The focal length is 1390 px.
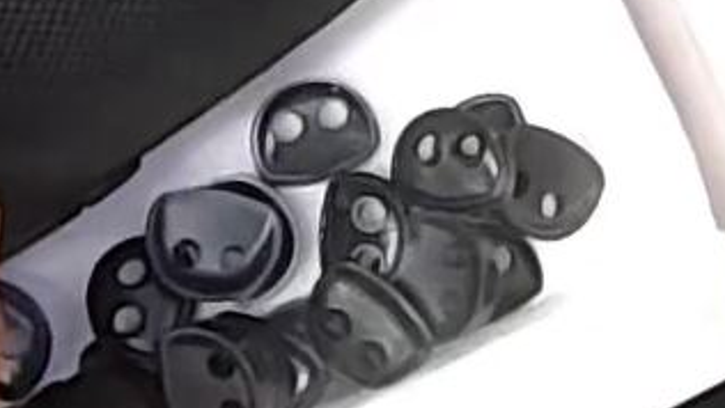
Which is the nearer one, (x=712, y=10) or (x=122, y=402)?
(x=122, y=402)

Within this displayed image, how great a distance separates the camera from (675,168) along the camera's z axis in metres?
0.392

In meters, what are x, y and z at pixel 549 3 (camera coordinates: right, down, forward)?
(0.053, -0.057, 0.393)

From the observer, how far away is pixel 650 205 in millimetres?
399

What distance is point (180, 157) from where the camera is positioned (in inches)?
15.87

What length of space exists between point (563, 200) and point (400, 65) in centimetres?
6.2

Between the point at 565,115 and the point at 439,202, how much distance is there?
0.151 ft

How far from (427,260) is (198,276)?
2.52 inches

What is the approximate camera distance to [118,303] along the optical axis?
38.7cm

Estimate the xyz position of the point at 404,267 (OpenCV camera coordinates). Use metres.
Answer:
(0.012, 0.018, 0.391)

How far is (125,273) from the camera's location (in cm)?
39.0

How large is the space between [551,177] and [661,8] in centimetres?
7.3

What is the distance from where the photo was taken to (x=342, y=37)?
406 mm

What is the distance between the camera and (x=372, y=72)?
40.7 centimetres

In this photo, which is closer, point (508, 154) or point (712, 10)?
point (508, 154)

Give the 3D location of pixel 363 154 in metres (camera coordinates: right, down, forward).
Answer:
(0.000, -0.014, 0.395)

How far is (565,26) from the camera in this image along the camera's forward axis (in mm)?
394

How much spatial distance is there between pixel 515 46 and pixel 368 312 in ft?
0.288

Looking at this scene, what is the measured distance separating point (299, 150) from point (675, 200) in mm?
108

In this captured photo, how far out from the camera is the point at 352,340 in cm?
38.7
